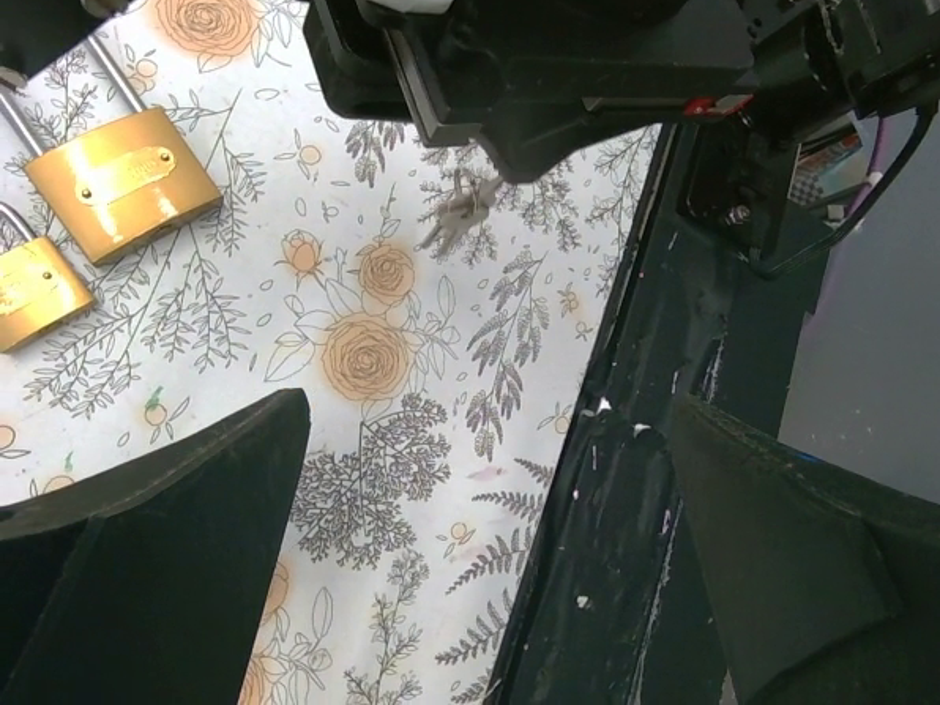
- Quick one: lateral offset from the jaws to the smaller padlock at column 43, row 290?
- About 0.168 metres to the left.
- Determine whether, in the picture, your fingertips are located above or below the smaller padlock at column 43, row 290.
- The fingertips appear below the smaller padlock at column 43, row 290 in the picture.
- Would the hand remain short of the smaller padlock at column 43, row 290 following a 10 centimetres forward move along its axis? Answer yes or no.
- no
